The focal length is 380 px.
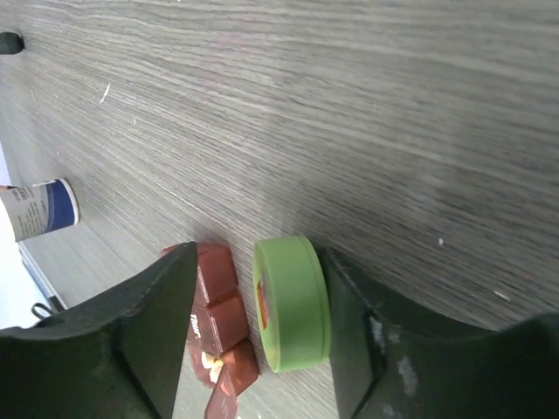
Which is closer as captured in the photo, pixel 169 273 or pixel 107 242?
pixel 169 273

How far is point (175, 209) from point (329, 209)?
12.1 cm

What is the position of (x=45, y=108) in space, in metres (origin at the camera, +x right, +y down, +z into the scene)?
(-0.229, -0.099, 0.358)

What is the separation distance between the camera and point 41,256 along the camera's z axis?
604mm

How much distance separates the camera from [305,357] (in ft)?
0.42

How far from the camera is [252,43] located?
0.15 metres

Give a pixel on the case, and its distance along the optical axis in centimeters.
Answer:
(218, 300), 19.6 centimeters

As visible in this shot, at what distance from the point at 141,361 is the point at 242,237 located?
10.9 cm

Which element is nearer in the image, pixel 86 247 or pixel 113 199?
pixel 113 199

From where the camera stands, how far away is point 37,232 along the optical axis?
0.36 metres

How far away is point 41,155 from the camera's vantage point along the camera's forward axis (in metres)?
0.42

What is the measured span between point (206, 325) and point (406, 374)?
15.1cm

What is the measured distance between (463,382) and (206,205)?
6.64 inches

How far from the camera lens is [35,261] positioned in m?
0.66

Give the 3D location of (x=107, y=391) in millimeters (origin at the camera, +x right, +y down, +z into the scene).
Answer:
(-31, 33, 66)

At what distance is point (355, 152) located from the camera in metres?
0.13

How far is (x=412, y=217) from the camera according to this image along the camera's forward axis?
0.12 meters

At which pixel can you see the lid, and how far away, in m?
[293, 300], 0.125 m

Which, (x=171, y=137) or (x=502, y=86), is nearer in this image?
(x=502, y=86)
